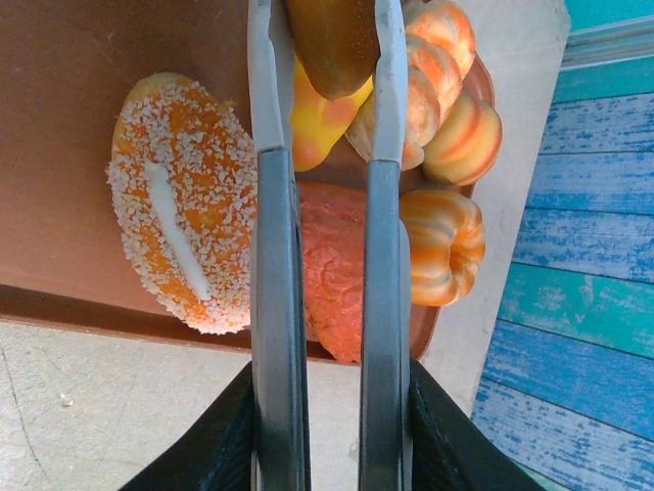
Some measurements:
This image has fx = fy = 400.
Suppose a radar at the camera lens pinged once. Would the echo off the reddish loaf at pixel column 332, row 266 arrive before the echo off the seeded oval loaf at pixel column 184, row 240?
no
With the camera turned upside down around its lens axis, which side of the seeded oval loaf at pixel column 184, row 240 would the reddish loaf at pixel column 332, row 266 be on, right or left?
left
Suppose the seeded oval loaf at pixel column 184, row 240 moved straight down the image without any sideways drift. Would it end up in the right half of the frame?
no
To make the seeded oval loaf at pixel column 184, row 240 as far from the camera as the reddish loaf at pixel column 332, row 266, which way would the seeded oval loaf at pixel column 184, row 240 need to move, toward the camera or away from the camera?
away from the camera
